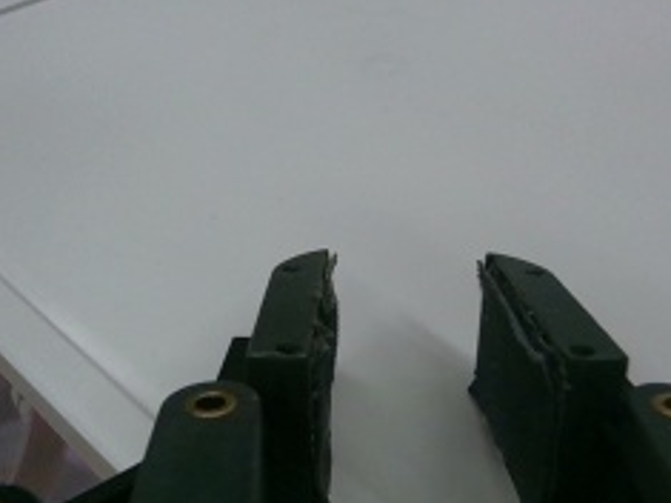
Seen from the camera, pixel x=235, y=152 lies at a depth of 153 millimeters.
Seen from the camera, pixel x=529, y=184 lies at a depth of 145 millimeters.
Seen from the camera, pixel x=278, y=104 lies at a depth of 168 millimeters.
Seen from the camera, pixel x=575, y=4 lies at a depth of 216 millimeters.
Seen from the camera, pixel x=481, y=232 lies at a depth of 133 millimeters.
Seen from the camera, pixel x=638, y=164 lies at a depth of 150 millimeters.
